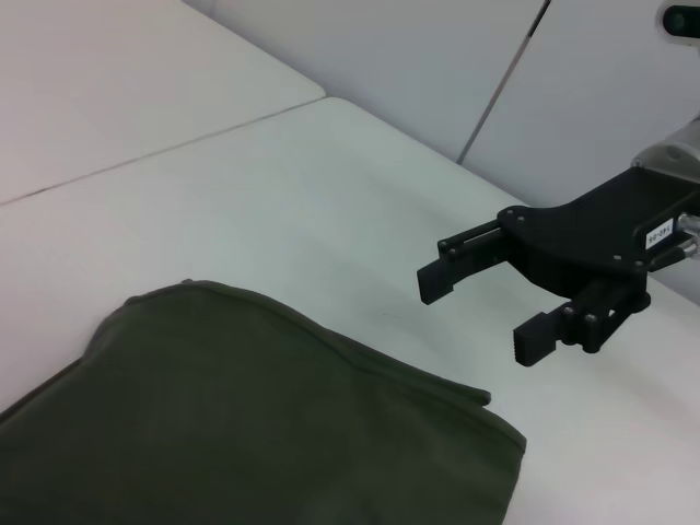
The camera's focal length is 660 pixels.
The spot at (x=325, y=477) lies at roughly 35 centimetres from the camera.
From the viewpoint of this photo, the spot at (x=213, y=406) is 36 centimetres away.
Weighing the spot at (x=420, y=243) against the spot at (x=105, y=276) for camera distance, the nearer is the spot at (x=105, y=276).
